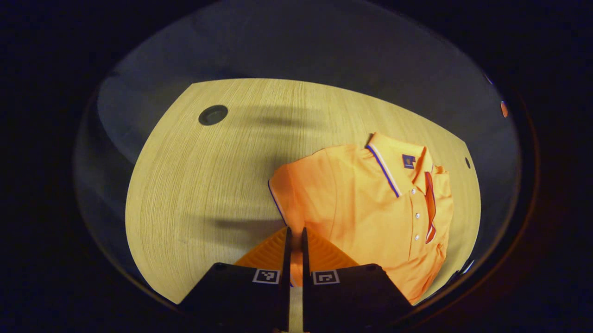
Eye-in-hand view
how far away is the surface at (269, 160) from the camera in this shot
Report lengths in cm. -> About 19.5 centimetres from the camera.
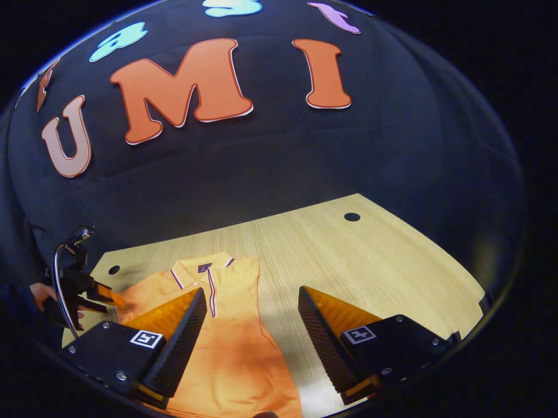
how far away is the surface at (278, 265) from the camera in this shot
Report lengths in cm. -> About 41.7 centimetres from the camera.
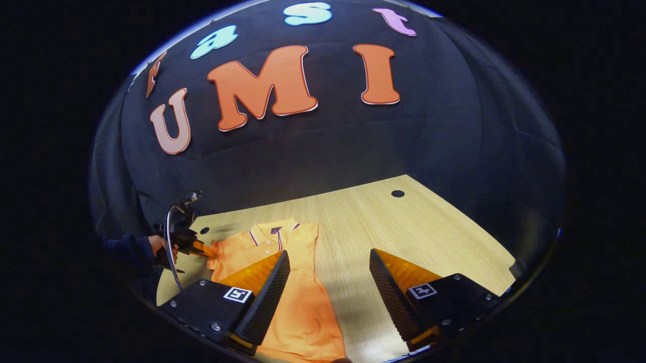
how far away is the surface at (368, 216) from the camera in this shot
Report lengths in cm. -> About 48.7 centimetres from the camera.
